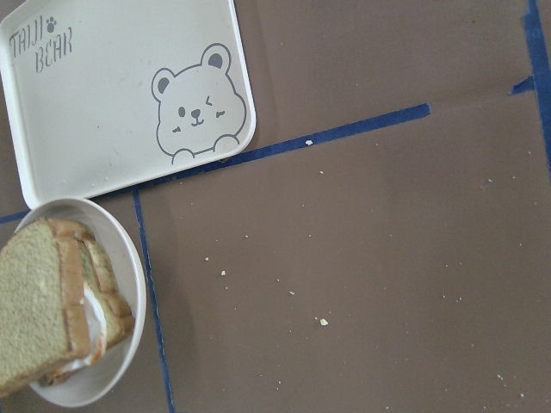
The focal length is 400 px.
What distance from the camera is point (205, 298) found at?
417mm

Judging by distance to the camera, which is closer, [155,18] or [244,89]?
[244,89]

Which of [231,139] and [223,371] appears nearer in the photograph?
[231,139]

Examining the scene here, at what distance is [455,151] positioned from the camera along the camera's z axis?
0.292 meters

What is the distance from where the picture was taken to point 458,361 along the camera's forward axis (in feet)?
0.989

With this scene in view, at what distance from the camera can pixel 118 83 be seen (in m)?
0.452

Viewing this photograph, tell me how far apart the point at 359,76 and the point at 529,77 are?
0.118 meters

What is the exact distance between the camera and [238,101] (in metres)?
0.377

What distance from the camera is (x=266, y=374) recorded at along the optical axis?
38.7 centimetres

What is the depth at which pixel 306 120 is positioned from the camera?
0.347 metres

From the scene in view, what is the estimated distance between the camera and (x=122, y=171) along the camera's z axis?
1.505 ft

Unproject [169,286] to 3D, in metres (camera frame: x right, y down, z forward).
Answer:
(-0.119, 0.090, 0.440)

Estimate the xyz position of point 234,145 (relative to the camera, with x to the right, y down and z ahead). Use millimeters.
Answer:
(-40, -57, 382)

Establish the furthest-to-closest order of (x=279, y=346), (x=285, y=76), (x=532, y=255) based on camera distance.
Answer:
(x=279, y=346) → (x=285, y=76) → (x=532, y=255)

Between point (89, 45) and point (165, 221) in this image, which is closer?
point (165, 221)

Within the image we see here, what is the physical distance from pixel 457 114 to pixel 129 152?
33.9 centimetres

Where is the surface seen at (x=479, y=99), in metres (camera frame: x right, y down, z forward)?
(0.144, -0.075, 0.282)

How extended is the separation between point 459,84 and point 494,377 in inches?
8.46

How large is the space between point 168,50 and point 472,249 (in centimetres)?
34.3

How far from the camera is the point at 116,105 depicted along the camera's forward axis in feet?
1.496

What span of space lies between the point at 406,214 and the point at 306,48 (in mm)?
163

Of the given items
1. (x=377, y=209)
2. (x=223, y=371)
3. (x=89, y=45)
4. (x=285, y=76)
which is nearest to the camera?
(x=377, y=209)
